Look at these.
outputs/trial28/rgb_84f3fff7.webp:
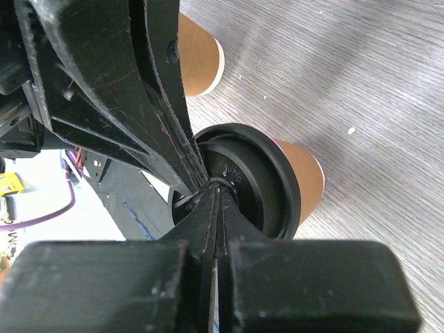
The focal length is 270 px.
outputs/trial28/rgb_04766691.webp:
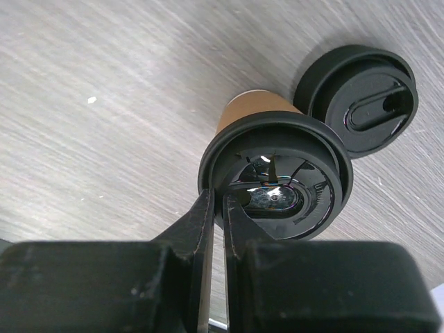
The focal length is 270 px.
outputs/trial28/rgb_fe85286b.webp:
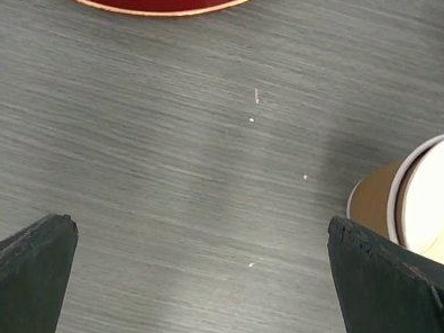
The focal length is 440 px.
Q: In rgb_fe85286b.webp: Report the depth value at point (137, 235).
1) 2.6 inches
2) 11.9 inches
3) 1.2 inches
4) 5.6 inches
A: 2) 11.9 inches
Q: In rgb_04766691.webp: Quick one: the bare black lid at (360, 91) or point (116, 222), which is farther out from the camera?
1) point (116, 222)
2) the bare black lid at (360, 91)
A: 1) point (116, 222)
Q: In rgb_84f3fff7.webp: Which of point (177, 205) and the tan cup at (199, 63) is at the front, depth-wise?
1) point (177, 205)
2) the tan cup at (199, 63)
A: 1) point (177, 205)
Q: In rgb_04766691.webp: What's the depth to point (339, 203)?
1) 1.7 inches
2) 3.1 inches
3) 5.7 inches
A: 3) 5.7 inches
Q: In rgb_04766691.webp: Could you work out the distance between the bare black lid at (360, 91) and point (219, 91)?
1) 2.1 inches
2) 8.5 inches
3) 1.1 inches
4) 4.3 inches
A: 4) 4.3 inches
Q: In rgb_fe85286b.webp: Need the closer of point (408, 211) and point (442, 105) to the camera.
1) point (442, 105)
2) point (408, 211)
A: 2) point (408, 211)
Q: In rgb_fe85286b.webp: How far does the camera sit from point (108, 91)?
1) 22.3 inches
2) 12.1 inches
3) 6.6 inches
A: 2) 12.1 inches
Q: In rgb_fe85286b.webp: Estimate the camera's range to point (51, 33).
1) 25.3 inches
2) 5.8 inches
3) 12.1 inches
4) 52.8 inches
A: 3) 12.1 inches
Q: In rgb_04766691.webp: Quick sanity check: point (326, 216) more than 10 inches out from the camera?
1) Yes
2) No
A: 2) No
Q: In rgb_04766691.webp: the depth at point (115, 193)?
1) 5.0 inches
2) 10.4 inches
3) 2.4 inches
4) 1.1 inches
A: 2) 10.4 inches
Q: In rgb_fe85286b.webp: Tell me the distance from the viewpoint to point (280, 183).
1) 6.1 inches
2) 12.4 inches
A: 2) 12.4 inches
